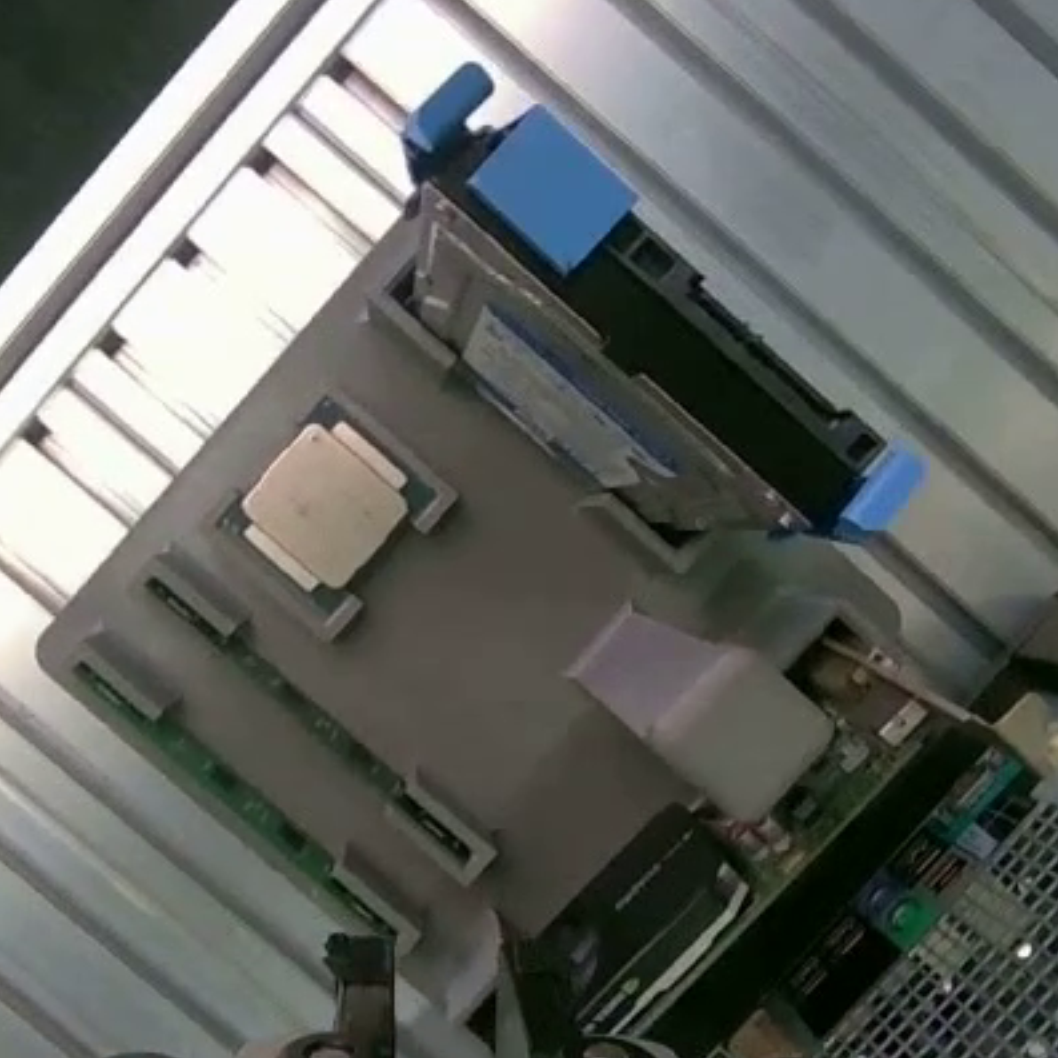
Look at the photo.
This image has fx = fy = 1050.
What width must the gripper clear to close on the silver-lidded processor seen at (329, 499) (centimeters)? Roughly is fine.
4 cm
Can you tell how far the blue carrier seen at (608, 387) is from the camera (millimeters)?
220 mm
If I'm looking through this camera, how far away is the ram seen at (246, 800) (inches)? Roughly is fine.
14 in
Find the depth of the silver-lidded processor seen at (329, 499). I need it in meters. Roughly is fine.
0.34 m
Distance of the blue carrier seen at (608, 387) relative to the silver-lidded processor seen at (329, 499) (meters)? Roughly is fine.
0.13 m
